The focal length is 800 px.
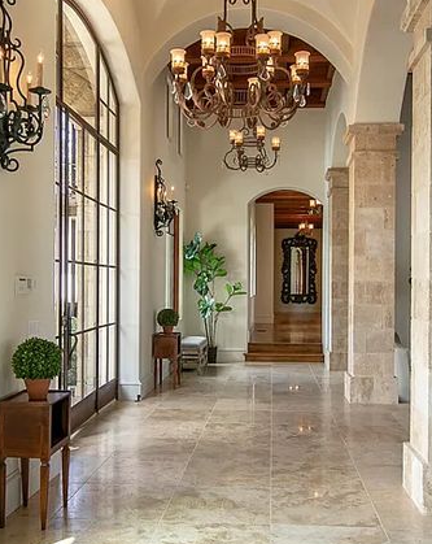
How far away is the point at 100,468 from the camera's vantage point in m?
5.65

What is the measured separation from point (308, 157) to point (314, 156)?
0.12m

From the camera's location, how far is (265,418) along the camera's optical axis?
7.66 metres

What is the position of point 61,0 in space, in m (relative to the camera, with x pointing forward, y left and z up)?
(6.01, 1.20, 2.09)

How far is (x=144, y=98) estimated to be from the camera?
867 centimetres

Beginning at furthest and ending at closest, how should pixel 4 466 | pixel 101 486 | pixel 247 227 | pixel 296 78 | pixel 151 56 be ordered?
pixel 247 227
pixel 151 56
pixel 296 78
pixel 101 486
pixel 4 466

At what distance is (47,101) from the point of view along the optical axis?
5162 mm

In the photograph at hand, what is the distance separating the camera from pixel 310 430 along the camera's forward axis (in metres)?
7.07

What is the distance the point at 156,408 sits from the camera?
819 centimetres

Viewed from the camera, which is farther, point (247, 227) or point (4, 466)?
point (247, 227)

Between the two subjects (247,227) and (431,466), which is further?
(247,227)

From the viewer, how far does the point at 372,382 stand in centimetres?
872

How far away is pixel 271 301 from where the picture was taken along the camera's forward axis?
65.2 feet

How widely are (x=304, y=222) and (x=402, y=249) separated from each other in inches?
441

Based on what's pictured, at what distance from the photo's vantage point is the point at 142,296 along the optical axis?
8.82m

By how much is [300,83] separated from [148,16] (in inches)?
99.9

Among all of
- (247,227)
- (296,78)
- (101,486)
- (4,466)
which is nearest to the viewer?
(4,466)

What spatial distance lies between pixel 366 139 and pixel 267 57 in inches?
110

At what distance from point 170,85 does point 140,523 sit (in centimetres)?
751

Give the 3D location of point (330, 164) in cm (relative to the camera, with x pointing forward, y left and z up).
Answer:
(1247, -180, 169)

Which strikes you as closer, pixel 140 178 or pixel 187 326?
pixel 140 178

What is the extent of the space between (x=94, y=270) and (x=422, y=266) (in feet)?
11.9

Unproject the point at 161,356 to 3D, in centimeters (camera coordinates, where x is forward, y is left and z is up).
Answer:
(962, 63, -96)
